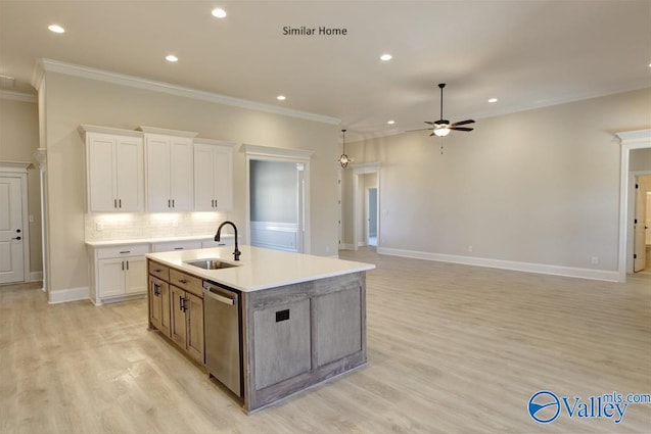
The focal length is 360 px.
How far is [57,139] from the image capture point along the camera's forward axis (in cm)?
511

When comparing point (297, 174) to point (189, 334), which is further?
point (297, 174)

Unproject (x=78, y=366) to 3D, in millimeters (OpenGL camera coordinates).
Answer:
(-2194, -1323, -3161)

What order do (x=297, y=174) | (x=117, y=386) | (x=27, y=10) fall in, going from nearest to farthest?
(x=117, y=386), (x=27, y=10), (x=297, y=174)

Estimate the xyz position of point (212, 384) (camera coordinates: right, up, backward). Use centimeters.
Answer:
(-90, -133, -283)

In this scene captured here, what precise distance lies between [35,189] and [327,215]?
5.81 meters

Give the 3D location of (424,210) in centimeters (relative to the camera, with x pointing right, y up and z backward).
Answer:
(262, 16, -943)

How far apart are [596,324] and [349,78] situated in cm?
474

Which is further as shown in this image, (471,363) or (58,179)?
(58,179)

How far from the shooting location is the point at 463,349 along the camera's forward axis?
3506 mm

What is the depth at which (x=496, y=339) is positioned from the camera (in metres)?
3.77

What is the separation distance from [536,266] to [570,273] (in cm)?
61

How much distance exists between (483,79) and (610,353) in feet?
14.2

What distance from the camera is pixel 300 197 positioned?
8109 millimetres

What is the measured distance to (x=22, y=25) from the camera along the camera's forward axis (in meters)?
3.98

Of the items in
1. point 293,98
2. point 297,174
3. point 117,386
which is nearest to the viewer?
point 117,386

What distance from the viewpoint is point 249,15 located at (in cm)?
380

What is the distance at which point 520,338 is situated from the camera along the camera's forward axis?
380 centimetres

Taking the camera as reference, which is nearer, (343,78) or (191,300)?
(191,300)

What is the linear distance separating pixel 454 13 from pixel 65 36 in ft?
14.7

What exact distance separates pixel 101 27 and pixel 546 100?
24.8 feet

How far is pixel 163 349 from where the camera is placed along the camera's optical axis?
3512mm

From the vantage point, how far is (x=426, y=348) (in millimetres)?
3535
